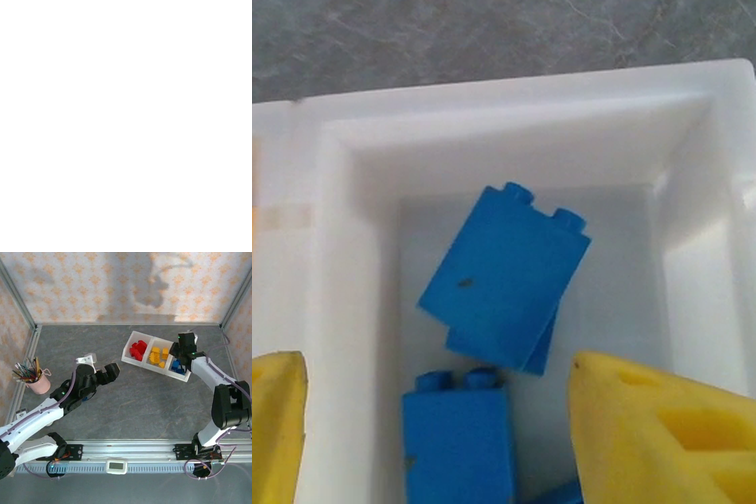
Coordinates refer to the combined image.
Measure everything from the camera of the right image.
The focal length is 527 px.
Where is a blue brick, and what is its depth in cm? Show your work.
Position in the image: (460, 441)
Opposite edges: (404, 442), (511, 436)
Size in the image = √((511 - 404)² + (442 - 436)²) = 107 px
True size ≈ 3.3 cm
Depth = focal length · true size / size in the image = 527 · 3.3 / 107 = 16.3 cm
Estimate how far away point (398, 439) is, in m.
0.20
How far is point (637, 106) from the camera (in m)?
0.13
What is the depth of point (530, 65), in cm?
22.6
